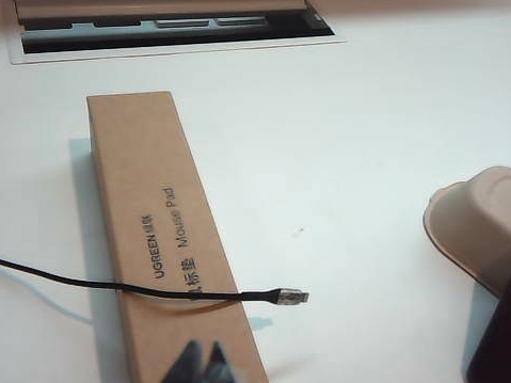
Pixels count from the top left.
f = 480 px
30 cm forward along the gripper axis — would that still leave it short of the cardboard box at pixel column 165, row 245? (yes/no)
No.

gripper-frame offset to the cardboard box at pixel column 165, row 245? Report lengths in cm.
Left 4.7 cm, then down 11.1 cm, then forward 17.6 cm.

